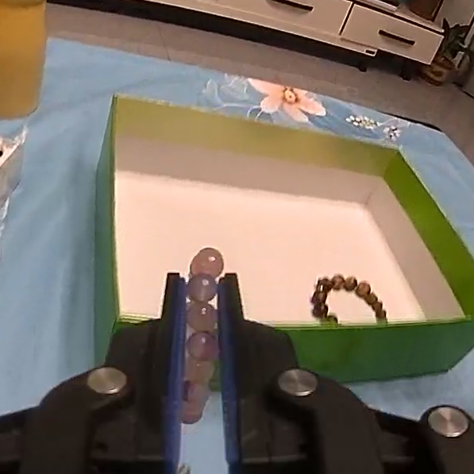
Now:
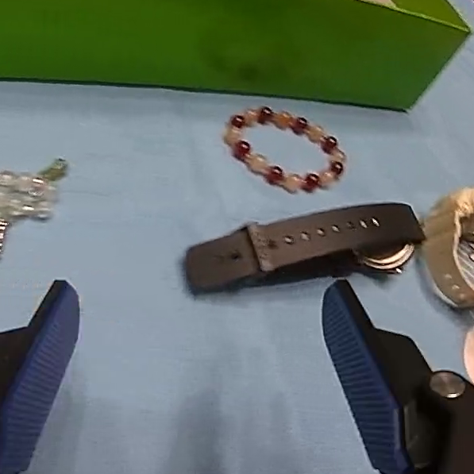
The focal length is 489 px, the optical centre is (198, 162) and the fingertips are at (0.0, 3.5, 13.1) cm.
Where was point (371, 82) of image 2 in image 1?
[419, 360]
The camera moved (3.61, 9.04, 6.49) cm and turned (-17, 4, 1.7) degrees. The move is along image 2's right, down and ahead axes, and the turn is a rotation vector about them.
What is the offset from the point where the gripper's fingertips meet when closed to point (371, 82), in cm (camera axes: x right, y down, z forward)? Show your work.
In image 1: (419, 360)
Lens distortion: too large to triangulate
Depth: about 27.6 cm
Right of the camera: about 10.3 cm
Down from the camera: about -4.8 cm
Offset = (right, down, depth) - fingertips = (10.3, -4.8, 27.6) - (0.0, 3.5, 13.1) = (10.3, -8.3, 14.5) cm
Between the fingers? no
